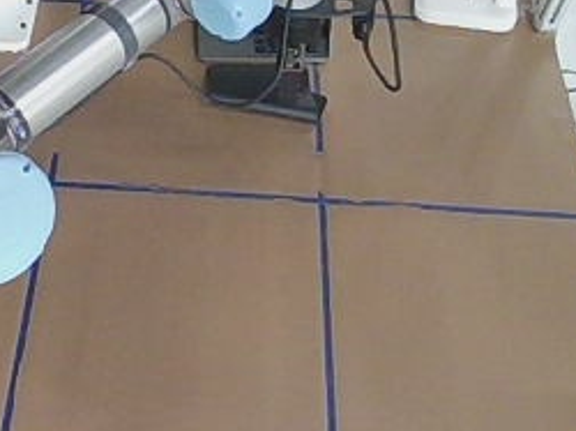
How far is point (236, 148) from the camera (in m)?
1.29
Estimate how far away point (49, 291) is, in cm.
115.1
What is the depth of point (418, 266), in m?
1.17
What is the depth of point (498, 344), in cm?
110.7
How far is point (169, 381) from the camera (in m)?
1.07
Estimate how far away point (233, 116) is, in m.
1.33
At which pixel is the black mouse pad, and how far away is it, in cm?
(291, 93), 109.9 cm
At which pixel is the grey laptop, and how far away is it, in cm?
(296, 31), 104.3 cm
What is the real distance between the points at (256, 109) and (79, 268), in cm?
38.7
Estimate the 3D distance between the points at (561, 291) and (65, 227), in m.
0.69
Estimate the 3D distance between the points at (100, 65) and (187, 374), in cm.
41.0
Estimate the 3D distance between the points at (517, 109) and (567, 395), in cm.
48.2
